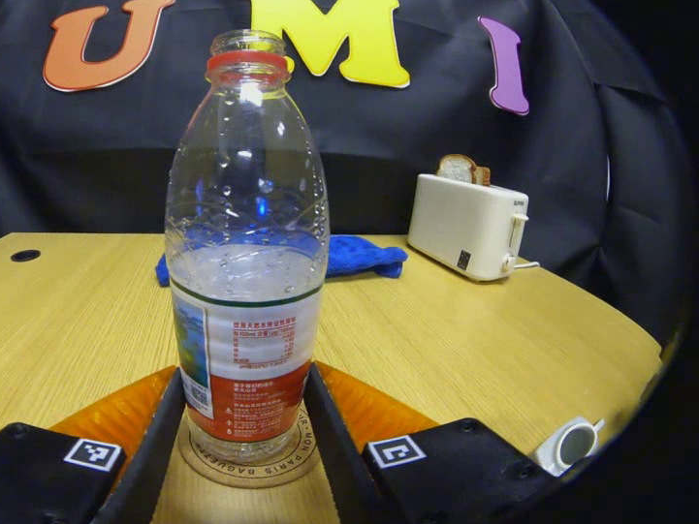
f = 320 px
Pixel (270, 302) vs the round cork coaster at (250, 475): is the first one farther from the camera?

no

Pixel (226, 239) vs pixel (253, 22): is the first one farther from the camera?

no

Pixel (371, 313) vs pixel (348, 423): is the first one farther from the camera?

yes

Pixel (153, 151) vs pixel (329, 463): is the first one farther from the camera?

yes

dist pixel (153, 151) to the round cork coaster at (250, 475) (millimeters)? Digits only.

517

